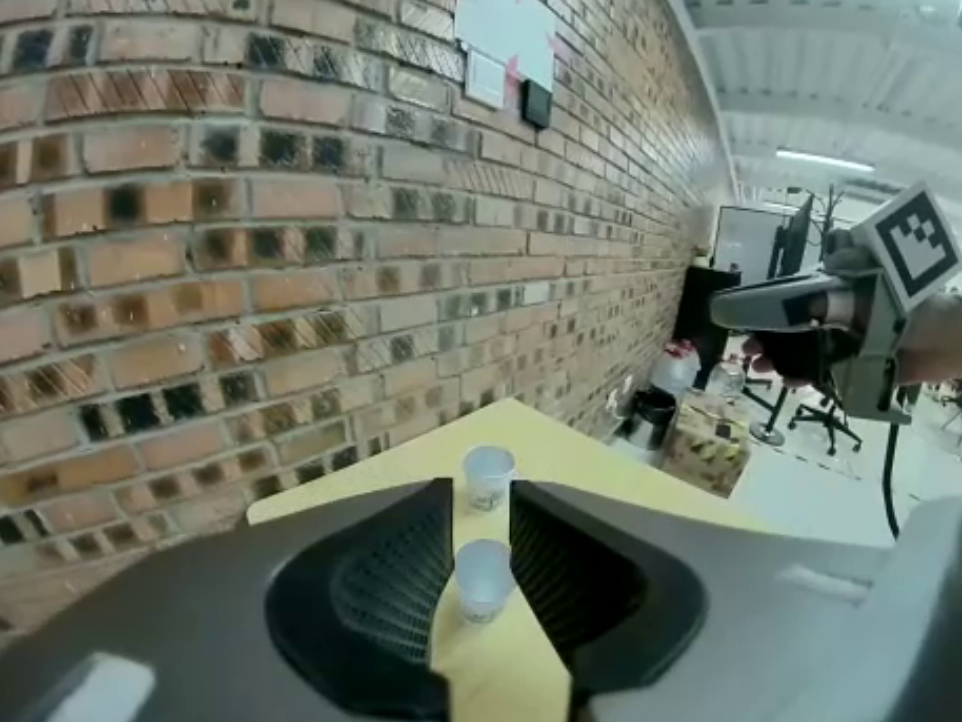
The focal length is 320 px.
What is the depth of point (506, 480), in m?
0.42
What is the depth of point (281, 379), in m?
0.40
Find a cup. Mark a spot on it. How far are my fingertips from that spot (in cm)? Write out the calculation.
Where the fingertips would meet: at (497, 475), depth ≈ 11.0 cm
Cup: at (487, 466), depth ≈ 46.5 cm
Forward = object depth - fingertip depth = 46.5 - 11.0 = 35.5 cm
Right of the fingertips ≈ 1.0 cm
Down from the fingertips ≈ 15.7 cm
Distance = sqrt(forward^2 + right^2 + down^2) = sqrt(35.5^2 + 1.0^2 + 15.7^2) = 38.8 cm
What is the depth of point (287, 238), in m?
0.36
